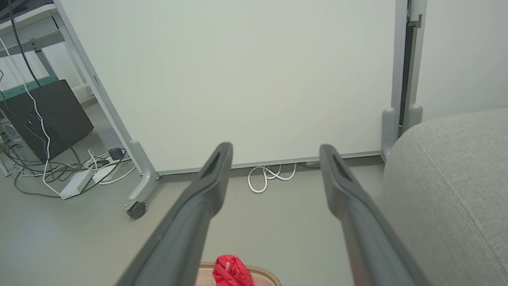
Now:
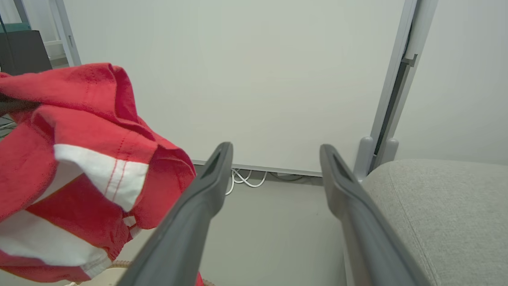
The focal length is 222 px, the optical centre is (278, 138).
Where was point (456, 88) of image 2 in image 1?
[471, 38]
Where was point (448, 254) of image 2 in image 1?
[485, 198]
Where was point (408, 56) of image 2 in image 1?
[413, 18]
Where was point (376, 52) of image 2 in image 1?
[379, 22]
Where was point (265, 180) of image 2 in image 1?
[296, 171]
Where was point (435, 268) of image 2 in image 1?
[474, 213]
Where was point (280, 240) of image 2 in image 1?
[321, 225]
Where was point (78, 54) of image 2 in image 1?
[105, 90]
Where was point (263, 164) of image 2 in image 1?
[290, 156]
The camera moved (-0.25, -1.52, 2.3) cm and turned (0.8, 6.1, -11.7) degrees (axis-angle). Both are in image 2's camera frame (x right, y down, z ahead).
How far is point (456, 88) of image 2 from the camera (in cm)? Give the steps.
In image 1: (471, 38)
Lens distortion: too large to triangulate
Estimated depth: about 61.6 cm
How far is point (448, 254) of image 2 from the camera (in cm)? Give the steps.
In image 1: (485, 198)
Lens distortion: too large to triangulate
Estimated depth: about 24.4 cm
